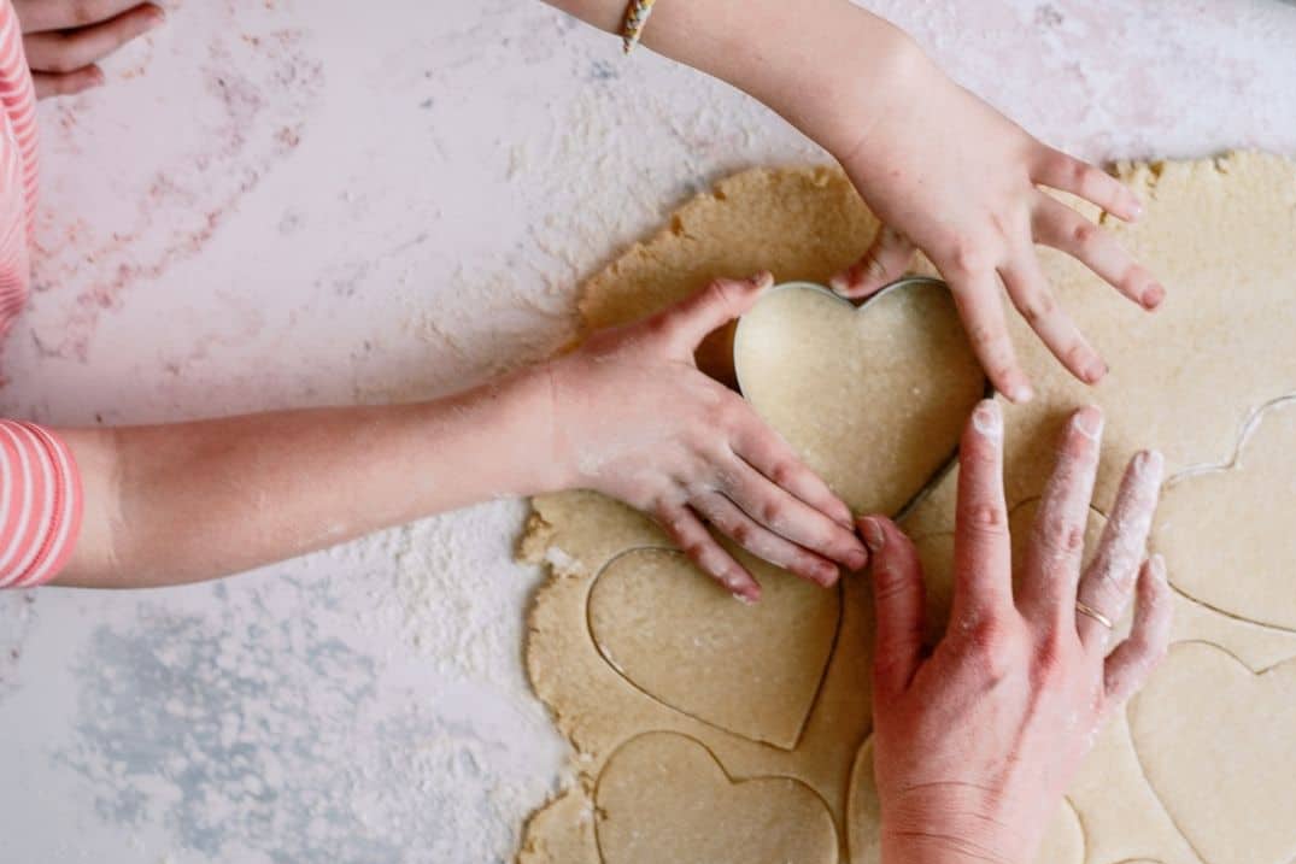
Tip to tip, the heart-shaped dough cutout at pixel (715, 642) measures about 7.7 cm.
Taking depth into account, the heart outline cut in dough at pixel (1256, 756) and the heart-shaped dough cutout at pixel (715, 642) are 17.1 cm apart.
